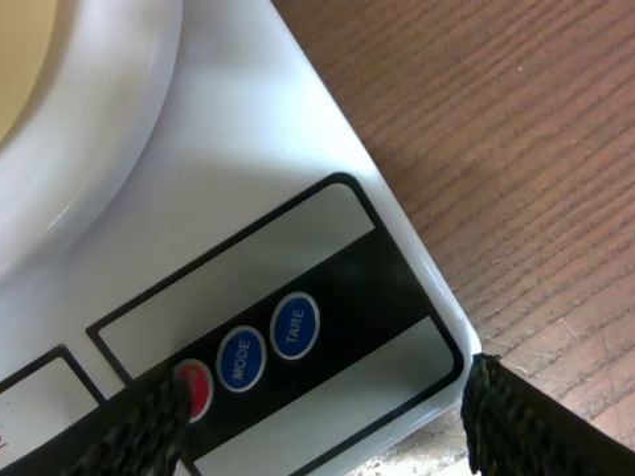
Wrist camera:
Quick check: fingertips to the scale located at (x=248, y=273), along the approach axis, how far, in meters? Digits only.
0.011

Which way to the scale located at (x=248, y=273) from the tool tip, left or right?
left

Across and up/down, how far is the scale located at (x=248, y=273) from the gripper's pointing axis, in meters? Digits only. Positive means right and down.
-0.016, -0.024

